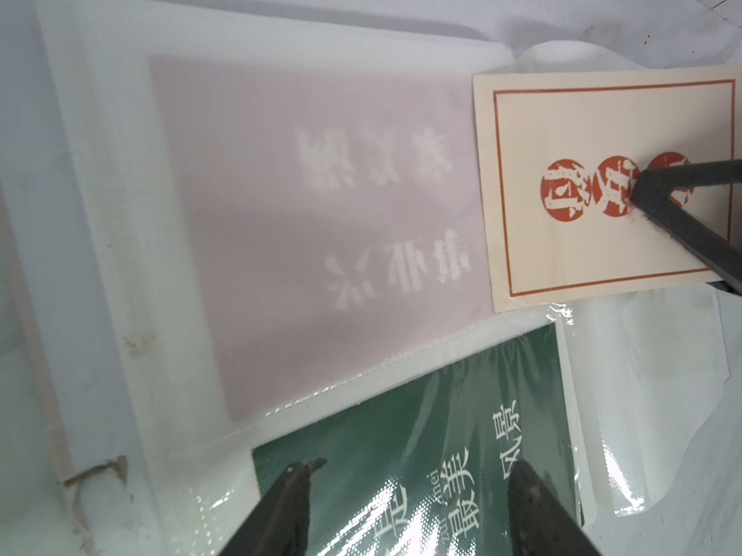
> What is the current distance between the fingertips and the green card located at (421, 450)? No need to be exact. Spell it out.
fifty-one millimetres
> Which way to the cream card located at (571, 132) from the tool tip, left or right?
right
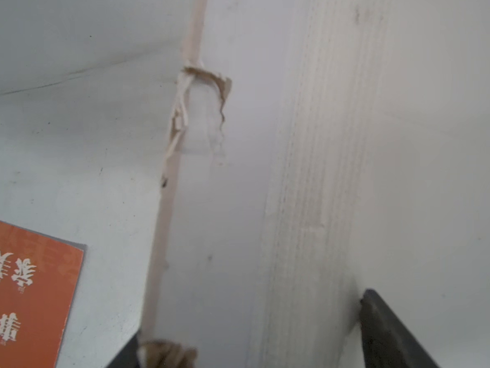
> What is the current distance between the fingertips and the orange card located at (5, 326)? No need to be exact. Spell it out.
two hundred fifty-eight millimetres
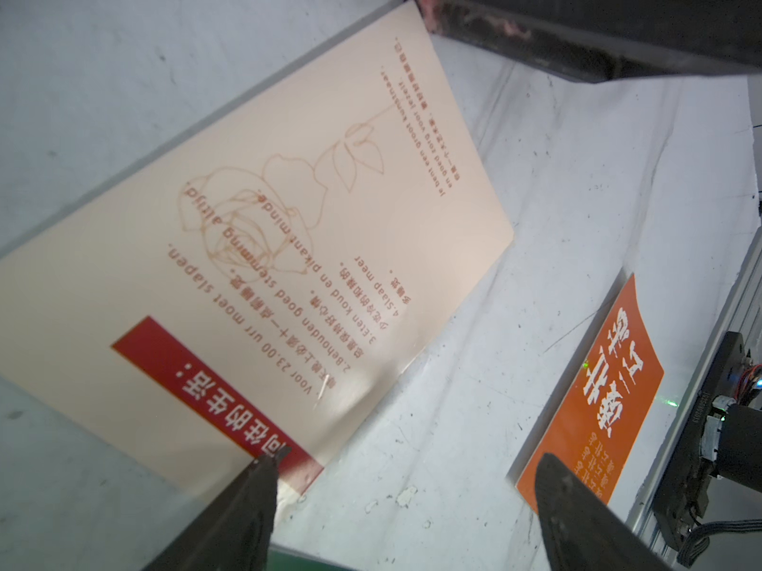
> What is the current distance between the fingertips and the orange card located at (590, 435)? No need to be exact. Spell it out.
one hundred fifty-six millimetres
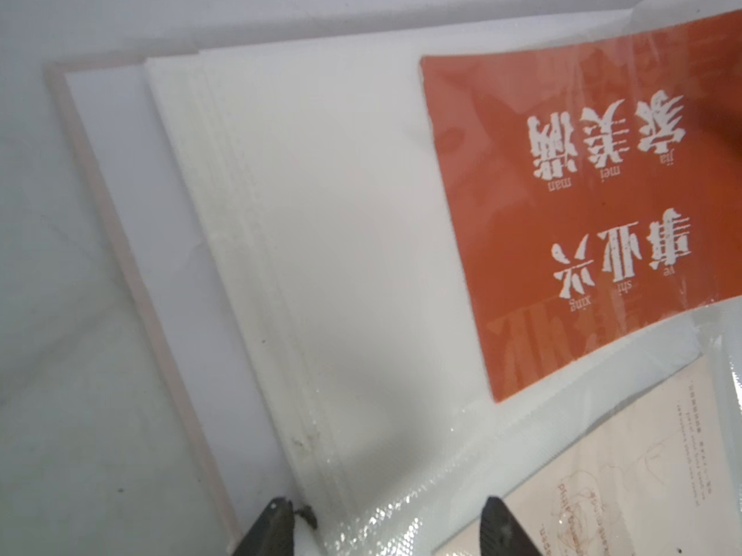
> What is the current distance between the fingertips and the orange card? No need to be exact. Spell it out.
one hundred twenty-six millimetres
